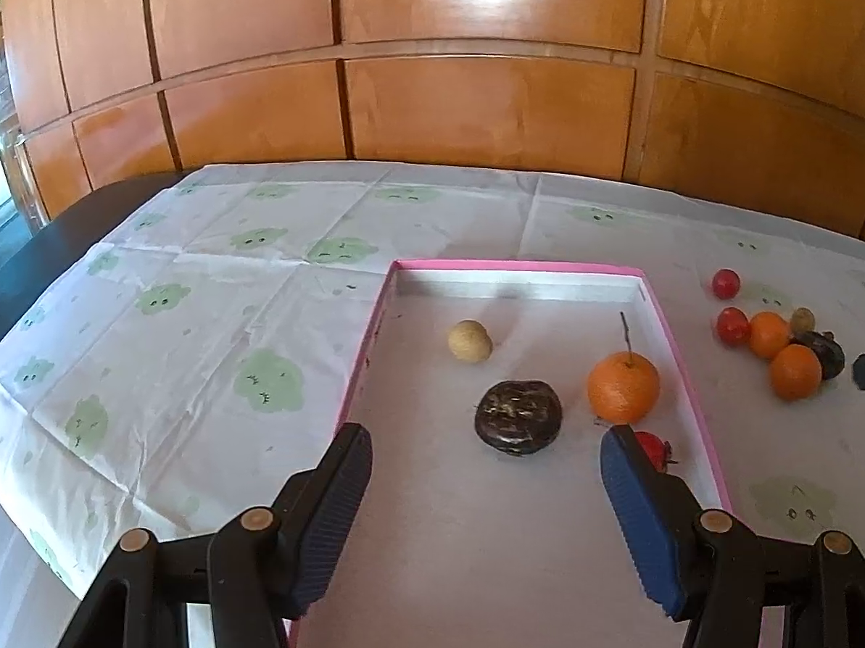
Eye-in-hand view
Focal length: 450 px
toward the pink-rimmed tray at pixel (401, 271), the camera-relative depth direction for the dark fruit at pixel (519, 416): farther
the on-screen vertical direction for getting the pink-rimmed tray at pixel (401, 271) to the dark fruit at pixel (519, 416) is down
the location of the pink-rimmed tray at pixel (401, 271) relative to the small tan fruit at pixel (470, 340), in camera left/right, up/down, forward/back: 2.1 in left, 1.8 in up and 2.2 in forward
